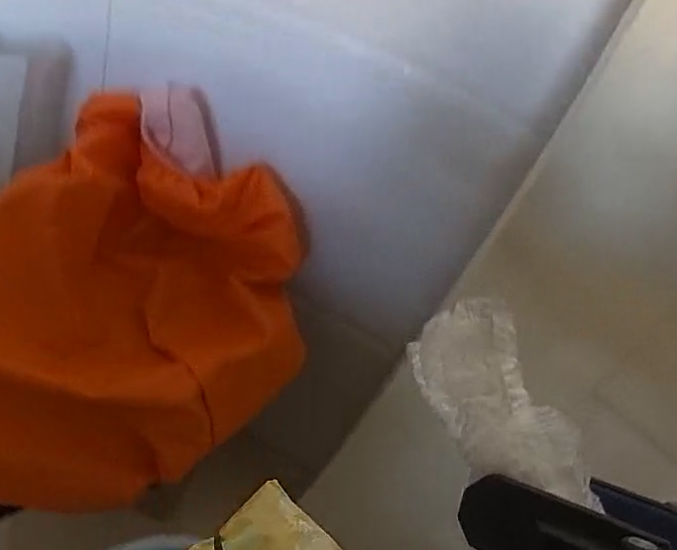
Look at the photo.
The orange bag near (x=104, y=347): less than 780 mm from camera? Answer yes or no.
Yes

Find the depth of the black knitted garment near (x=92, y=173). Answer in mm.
Not visible

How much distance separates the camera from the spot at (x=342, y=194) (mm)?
554

